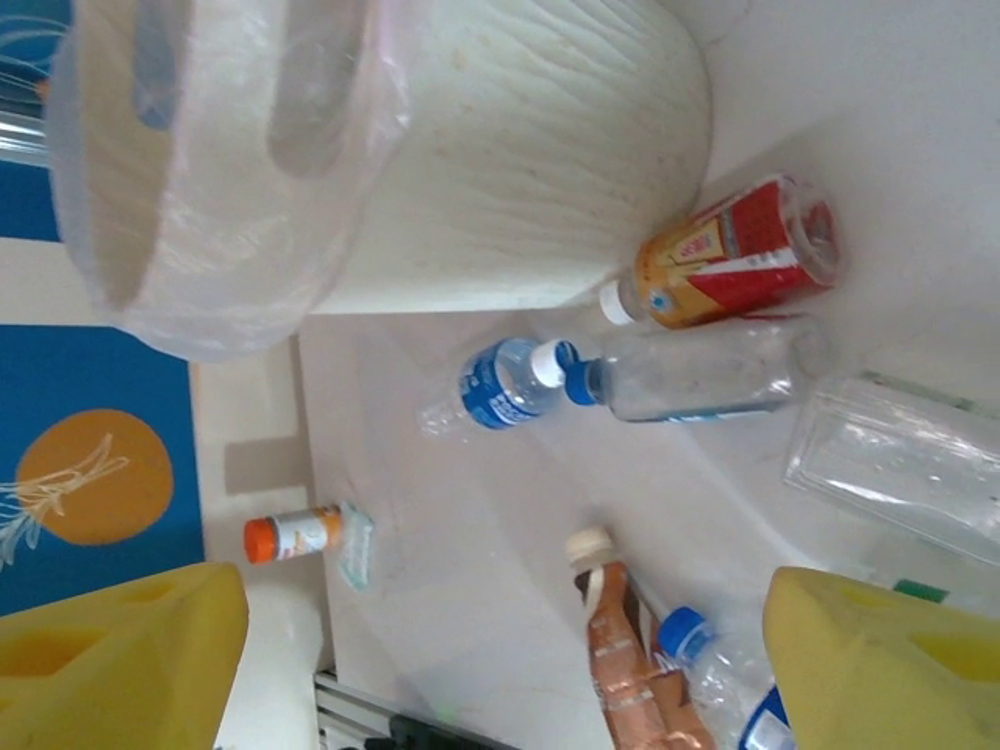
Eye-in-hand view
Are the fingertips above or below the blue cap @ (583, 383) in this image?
below
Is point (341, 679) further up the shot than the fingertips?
no
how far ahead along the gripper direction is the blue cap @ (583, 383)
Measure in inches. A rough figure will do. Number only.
11
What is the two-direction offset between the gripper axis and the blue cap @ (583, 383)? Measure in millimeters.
right by 52 and down by 113
